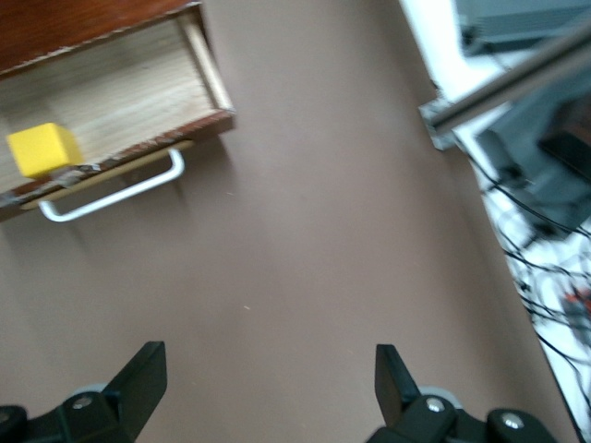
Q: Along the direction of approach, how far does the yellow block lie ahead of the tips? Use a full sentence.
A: Projected onto the approach axis, the distance from the fingertips to the yellow block comes to 0.248 metres.
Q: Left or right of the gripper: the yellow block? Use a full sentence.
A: To bring the tool in line with the yellow block, nudge it left.
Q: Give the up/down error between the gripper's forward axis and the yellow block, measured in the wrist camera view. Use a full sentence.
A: For the arm to point straight at the yellow block, its up/down shift in the gripper's own frame is 0.116 metres up.
